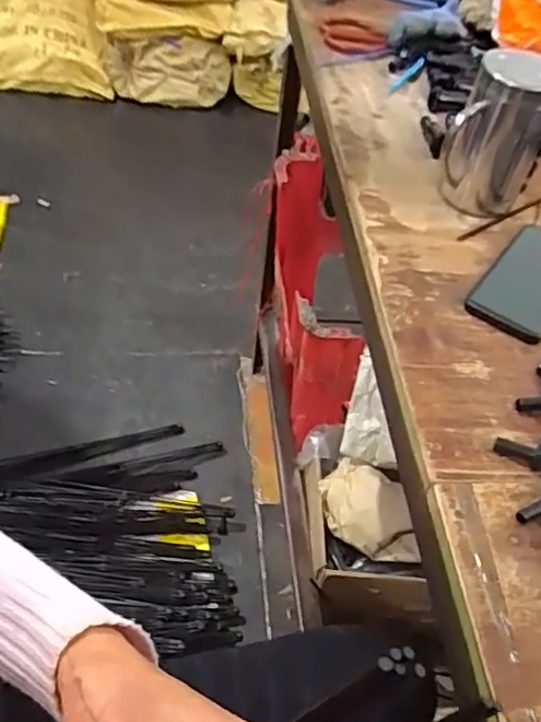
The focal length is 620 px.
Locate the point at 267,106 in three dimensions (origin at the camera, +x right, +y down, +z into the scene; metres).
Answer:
(-0.005, -0.758, 2.295)

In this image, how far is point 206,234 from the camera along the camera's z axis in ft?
5.996

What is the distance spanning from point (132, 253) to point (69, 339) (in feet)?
1.264

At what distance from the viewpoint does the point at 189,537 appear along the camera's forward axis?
1.155 meters

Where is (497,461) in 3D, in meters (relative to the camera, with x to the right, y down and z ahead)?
(0.169, 0.078, 0.450)

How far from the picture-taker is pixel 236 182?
7.162ft

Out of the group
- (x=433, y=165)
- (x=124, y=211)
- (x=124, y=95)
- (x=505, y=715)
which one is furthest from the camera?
(x=124, y=95)

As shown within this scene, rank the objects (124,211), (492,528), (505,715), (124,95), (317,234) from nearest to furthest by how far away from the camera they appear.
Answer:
1. (505,715)
2. (492,528)
3. (317,234)
4. (124,211)
5. (124,95)

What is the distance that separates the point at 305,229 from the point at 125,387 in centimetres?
53.1

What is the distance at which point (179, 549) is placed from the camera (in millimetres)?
1137

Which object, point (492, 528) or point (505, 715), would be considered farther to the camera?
point (492, 528)

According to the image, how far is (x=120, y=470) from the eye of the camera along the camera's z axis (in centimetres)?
126.5

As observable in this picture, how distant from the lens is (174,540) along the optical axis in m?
1.148

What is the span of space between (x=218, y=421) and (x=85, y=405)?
0.292m

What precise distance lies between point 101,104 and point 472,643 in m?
2.173

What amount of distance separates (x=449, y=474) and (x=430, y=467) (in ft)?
0.049

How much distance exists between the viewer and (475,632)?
34.6 cm

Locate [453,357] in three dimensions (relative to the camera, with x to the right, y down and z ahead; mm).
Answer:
(153, 5, 529)

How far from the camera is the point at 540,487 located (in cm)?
43.6

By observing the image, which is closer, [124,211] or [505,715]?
[505,715]

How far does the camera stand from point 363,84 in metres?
0.857

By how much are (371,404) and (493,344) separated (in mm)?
315
